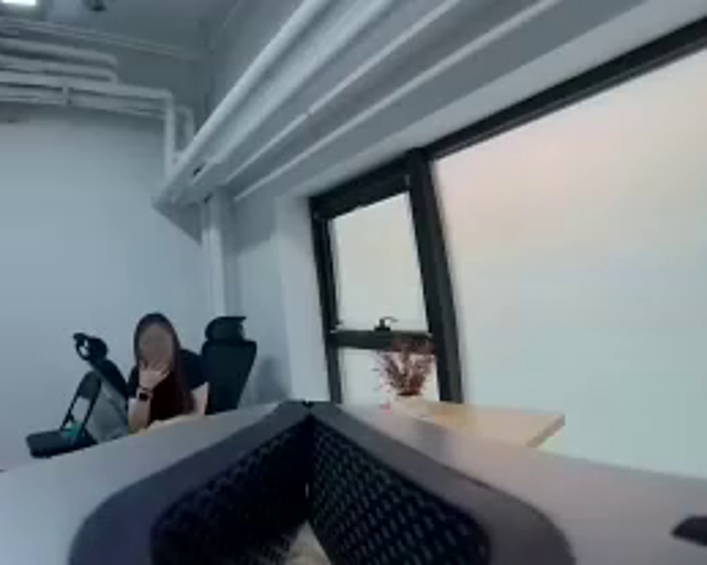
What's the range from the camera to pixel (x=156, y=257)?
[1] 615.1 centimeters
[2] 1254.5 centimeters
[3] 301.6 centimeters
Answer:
3
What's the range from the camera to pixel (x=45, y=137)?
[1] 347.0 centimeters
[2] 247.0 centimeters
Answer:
2
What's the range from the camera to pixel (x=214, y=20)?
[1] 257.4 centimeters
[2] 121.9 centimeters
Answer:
1
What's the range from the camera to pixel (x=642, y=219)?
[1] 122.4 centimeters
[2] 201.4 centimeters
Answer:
1
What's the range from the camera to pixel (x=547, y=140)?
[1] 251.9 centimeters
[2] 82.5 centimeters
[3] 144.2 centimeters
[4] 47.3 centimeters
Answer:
3
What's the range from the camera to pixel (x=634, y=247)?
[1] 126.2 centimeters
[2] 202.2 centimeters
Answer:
1
